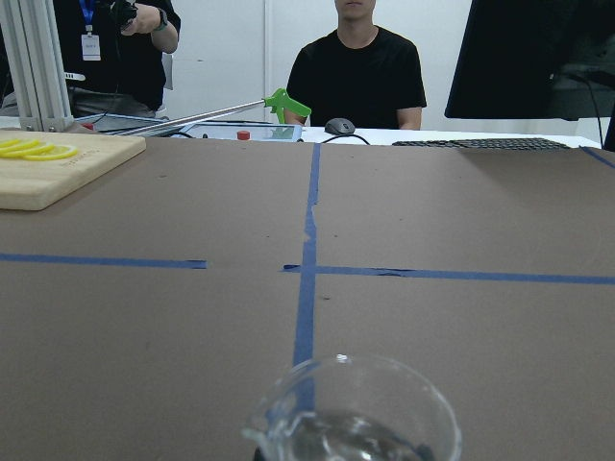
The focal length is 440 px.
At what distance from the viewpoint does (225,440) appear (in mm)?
179

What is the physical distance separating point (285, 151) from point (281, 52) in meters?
1.970

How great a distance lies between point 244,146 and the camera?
64.1 cm

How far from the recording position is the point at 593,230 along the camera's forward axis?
0.400m

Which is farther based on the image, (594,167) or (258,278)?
(594,167)

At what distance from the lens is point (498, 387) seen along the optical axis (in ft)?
0.695

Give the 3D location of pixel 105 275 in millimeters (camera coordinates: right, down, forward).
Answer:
(-136, 31, 296)

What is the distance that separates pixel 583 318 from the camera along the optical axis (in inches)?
10.54

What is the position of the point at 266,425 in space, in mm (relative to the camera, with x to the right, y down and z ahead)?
(-17, 81, 183)

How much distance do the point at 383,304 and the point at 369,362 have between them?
6.1 cm

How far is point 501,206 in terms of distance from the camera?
444mm

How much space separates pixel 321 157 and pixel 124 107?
1222mm

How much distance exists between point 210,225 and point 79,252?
102 mm

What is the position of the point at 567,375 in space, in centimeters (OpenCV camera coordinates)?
(12.9, 7.3, 22.1)

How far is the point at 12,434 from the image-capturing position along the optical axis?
0.177 meters

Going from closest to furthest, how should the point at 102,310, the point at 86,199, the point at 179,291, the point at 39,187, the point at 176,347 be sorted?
1. the point at 176,347
2. the point at 102,310
3. the point at 179,291
4. the point at 39,187
5. the point at 86,199

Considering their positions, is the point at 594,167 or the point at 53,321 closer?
the point at 53,321

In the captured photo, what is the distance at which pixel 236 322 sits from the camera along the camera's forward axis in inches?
9.94

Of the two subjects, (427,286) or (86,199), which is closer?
(427,286)

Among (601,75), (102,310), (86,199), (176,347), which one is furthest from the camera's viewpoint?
(601,75)

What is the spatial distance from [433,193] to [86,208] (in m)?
0.346

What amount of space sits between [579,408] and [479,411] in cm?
4.7

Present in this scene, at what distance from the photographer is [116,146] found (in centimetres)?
54.5
